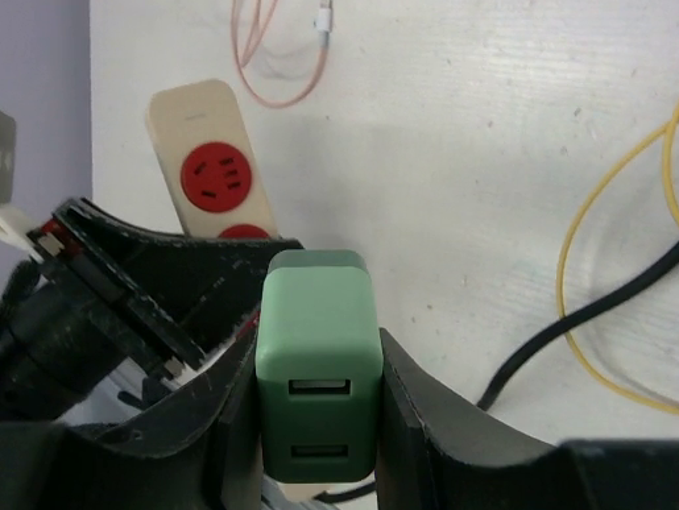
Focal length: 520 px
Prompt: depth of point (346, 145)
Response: 34.9 centimetres

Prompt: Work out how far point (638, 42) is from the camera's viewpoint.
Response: 23.1 centimetres

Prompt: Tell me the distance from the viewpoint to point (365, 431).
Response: 11.1 centimetres

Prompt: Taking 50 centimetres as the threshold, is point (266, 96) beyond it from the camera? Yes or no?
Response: No

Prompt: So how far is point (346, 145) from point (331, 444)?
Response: 26.3 centimetres

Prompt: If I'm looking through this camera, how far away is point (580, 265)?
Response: 25.7 centimetres

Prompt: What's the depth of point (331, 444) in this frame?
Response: 11.3 centimetres

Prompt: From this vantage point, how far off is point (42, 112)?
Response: 59.6 centimetres

